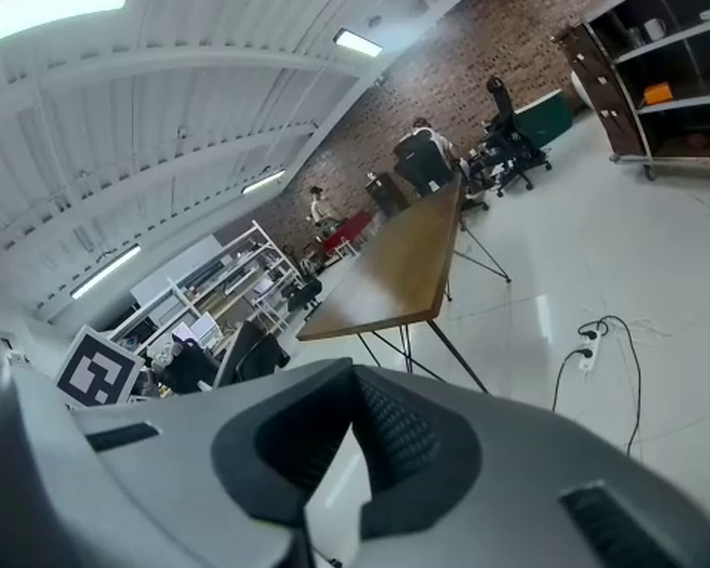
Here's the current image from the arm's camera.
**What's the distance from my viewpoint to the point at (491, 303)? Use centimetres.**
115.9 cm.

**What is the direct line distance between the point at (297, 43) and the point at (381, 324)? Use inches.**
113.8 in.

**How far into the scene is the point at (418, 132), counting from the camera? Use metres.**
1.769 m.

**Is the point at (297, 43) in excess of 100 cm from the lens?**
Yep.

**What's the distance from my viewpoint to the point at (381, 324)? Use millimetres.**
487 mm.

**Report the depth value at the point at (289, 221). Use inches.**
229.6 in.

